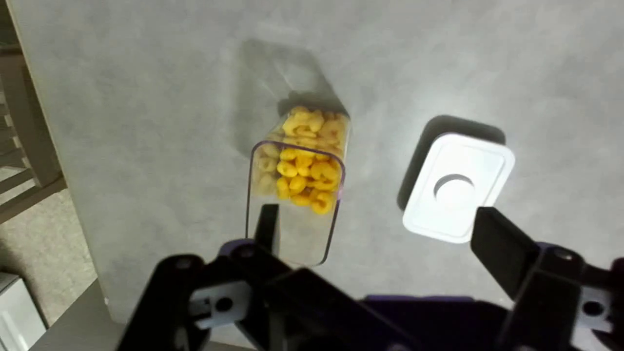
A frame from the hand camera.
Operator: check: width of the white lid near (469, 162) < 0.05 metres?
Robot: no
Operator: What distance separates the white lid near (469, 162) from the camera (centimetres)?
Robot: 46.6 centimetres
